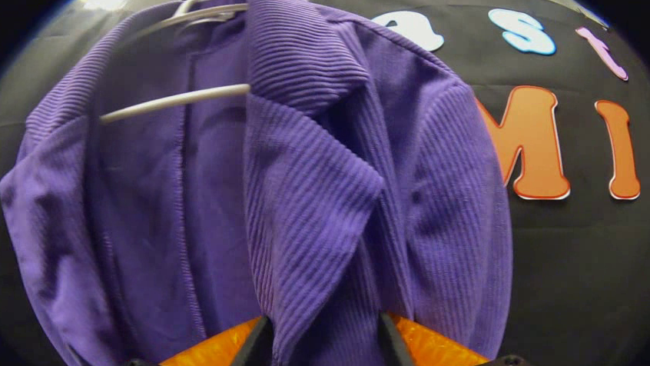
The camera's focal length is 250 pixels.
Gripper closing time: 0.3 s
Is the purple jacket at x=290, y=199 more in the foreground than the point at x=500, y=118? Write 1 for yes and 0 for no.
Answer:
1
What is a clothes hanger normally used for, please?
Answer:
Hanging up clothes
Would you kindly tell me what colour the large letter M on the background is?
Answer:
The large letter M is orange.
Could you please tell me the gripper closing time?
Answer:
0.3 s
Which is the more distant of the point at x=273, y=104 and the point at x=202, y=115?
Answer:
the point at x=202, y=115
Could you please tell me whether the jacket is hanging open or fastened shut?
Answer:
The jacket is hanging open at the front.
